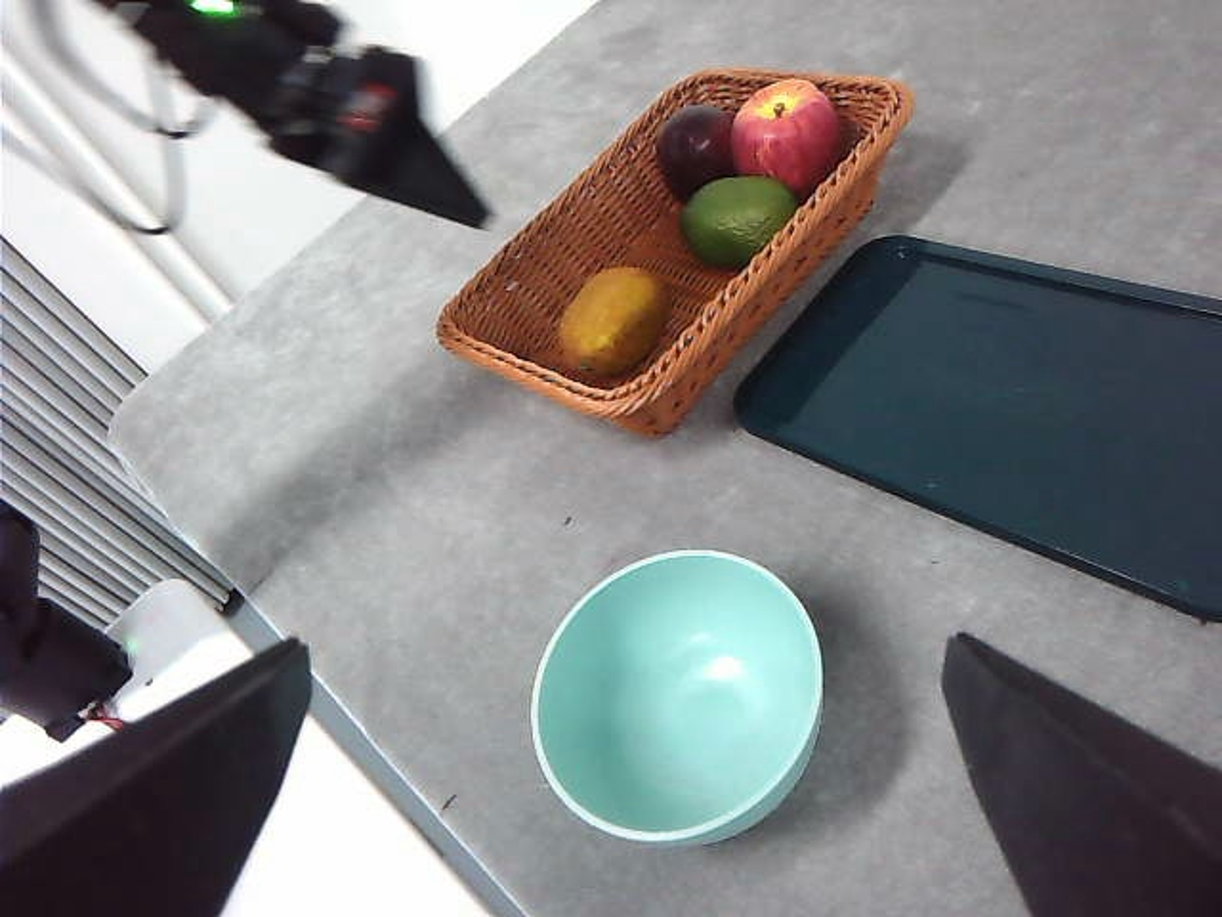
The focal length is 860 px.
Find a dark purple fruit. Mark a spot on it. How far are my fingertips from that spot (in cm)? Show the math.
Where the fingertips would meet: at (633, 662), depth ≈ 12.3 cm
Dark purple fruit: at (697, 146), depth ≈ 55.6 cm
Forward = object depth − fingertip depth = 55.6 − 12.3 = 43.3 cm
Right of the fingertips ≈ 4.5 cm
Down from the fingertips ≈ -23.0 cm
Distance = √(forward² + right² + down²) = √(43.3² + 4.5² + (-23.0)²) = 49.2 cm
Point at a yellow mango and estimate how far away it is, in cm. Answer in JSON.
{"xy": [611, 318], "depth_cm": 50.4}
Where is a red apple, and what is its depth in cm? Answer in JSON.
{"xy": [787, 134], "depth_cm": 51.7}
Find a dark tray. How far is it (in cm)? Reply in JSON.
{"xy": [1012, 409], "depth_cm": 42.1}
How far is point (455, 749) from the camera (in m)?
0.419
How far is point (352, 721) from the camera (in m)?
0.457
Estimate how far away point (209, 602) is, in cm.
55.8
